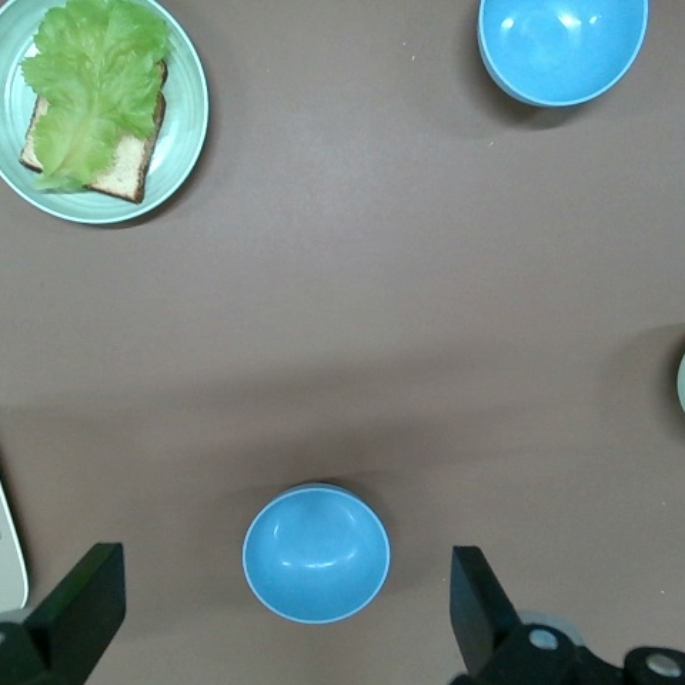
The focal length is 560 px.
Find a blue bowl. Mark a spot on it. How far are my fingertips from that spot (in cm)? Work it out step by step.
Where the fingertips would meet: at (290, 557), depth ≈ 16.4 cm
Blue bowl: at (317, 554), depth ≈ 54.4 cm
Forward = object depth - fingertip depth = 54.4 - 16.4 = 38.0 cm
Right of the fingertips ≈ 0.2 cm
Down from the fingertips ≈ 14.0 cm
Total distance = sqrt(forward^2 + right^2 + down^2) = sqrt(38.0^2 + 0.2^2 + 14.0^2) = 40.5 cm
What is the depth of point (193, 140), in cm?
47.5
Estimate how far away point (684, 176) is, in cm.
49.6
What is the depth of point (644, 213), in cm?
50.1
